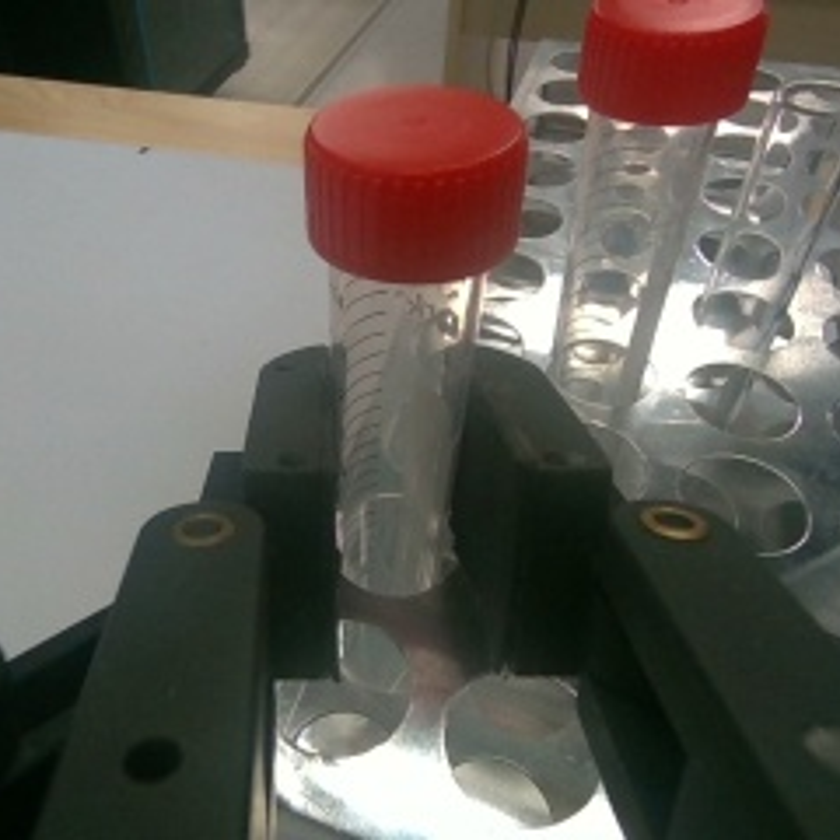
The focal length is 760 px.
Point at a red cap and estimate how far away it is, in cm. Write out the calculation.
Pixel: (414, 148)
Endpoints: (306, 185), (523, 185)
Apparent span = 523 - 306 = 217 px
Real span: about 1.9 cm
Distance from the camera = focal length * real span / apparent span = 760 * 1.9 / 217 = 6.7 cm
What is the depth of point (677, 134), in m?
0.094
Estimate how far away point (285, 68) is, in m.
2.087
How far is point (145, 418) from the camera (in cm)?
23.2
